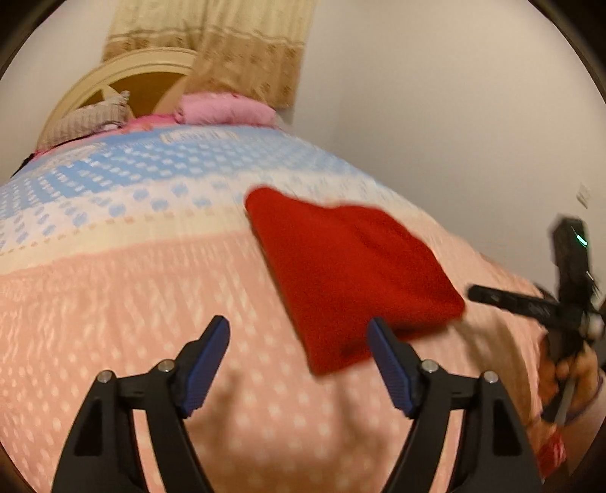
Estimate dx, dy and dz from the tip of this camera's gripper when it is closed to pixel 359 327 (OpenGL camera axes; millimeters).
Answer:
(55, -24, -63)

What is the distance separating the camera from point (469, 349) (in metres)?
0.229

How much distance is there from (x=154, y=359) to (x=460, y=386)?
217 mm

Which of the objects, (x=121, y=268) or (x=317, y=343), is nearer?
(x=317, y=343)

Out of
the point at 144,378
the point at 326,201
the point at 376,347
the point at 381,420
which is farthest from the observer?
the point at 326,201

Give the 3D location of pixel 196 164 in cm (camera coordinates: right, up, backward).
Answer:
(-26.1, 25.2, -53.5)

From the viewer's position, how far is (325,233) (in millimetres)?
277

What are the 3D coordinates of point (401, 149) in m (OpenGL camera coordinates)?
(0.757, 0.802, -1.429)

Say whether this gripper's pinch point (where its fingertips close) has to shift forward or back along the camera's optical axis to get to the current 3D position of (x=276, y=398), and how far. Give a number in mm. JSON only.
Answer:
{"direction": "forward", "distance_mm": 35}

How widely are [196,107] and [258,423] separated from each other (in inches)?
55.75

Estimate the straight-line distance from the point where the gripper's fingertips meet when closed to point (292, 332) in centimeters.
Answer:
9.8

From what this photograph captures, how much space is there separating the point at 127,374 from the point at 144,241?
7.66 inches

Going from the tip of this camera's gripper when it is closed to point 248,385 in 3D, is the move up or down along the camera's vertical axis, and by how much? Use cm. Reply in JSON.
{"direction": "down", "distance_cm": 6.7}

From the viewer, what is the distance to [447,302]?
0.231 metres

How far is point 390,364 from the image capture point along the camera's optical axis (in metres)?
0.083

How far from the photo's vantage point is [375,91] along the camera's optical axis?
4.725ft

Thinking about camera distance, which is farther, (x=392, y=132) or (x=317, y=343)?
(x=392, y=132)

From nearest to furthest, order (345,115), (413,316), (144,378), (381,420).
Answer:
(144,378) → (381,420) → (413,316) → (345,115)

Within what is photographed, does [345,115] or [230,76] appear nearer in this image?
[230,76]

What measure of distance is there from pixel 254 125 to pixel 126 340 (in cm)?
131.9

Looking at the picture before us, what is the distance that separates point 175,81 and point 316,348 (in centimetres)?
185.5

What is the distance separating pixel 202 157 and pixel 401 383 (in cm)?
68.6

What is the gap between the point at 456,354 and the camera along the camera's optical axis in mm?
221

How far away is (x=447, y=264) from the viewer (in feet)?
1.304

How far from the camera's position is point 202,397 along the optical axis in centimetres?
7.2

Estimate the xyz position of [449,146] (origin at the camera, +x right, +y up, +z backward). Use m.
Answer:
(0.949, 0.708, -1.093)

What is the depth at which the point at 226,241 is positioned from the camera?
31.5 centimetres
